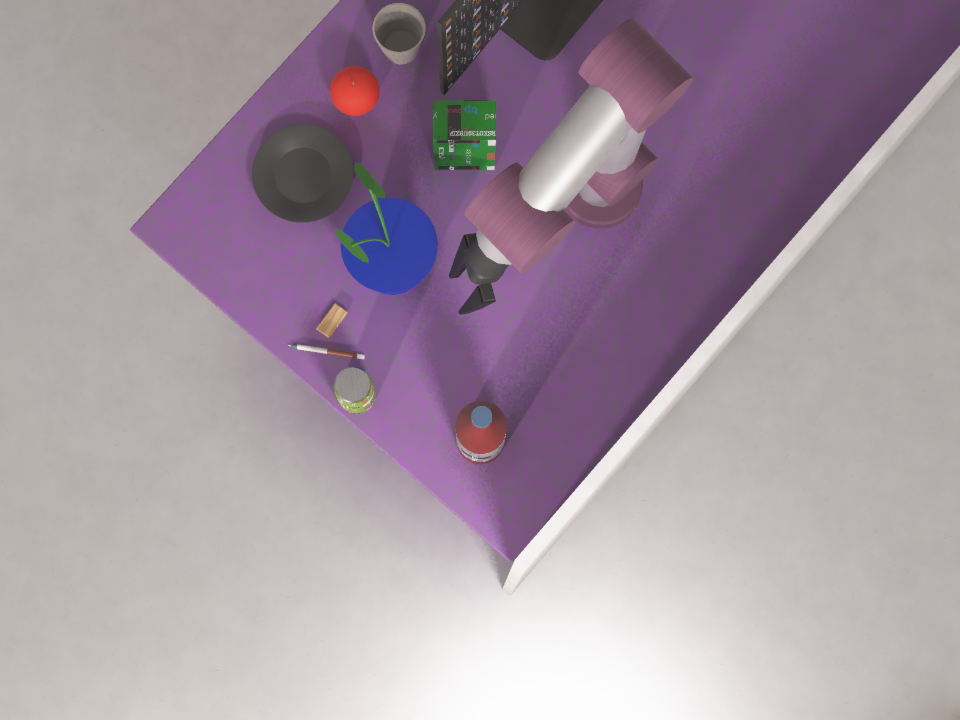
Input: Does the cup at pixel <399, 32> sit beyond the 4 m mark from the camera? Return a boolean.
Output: false
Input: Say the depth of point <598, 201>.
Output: roughly 3.11 m
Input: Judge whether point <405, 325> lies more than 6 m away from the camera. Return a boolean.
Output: false
